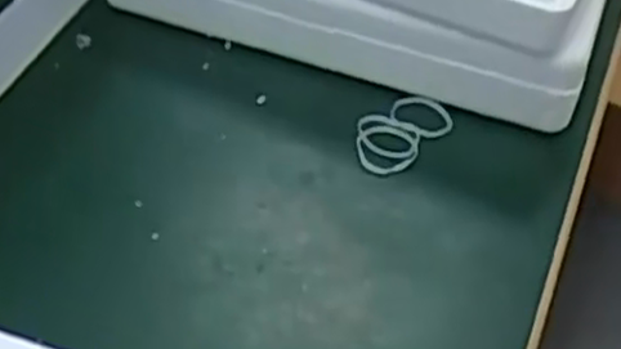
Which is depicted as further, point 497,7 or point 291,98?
point 291,98

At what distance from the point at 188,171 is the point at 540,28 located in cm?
18.1

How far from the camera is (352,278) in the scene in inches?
17.25

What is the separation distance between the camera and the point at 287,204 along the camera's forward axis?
0.46 meters

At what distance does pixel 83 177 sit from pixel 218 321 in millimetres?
99

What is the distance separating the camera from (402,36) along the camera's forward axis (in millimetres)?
486

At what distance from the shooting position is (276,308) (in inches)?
17.20

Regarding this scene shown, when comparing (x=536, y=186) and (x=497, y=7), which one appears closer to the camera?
(x=497, y=7)

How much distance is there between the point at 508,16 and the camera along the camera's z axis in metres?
0.45

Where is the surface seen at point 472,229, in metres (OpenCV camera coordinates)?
(0.079, 0.027, 0.469)

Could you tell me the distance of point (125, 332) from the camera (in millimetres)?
439

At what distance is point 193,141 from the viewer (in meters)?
0.49

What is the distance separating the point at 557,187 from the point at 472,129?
0.05 m

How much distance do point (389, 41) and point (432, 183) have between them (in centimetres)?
7.6

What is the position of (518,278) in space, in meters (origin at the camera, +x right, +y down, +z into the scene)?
(0.099, 0.050, 0.458)

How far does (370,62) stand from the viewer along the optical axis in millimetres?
507

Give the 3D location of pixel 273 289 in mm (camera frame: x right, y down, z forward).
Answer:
(-17, 52, 437)

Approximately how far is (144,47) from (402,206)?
0.579 feet

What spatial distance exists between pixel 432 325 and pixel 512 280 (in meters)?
0.04

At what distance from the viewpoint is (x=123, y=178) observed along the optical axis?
18.11 inches
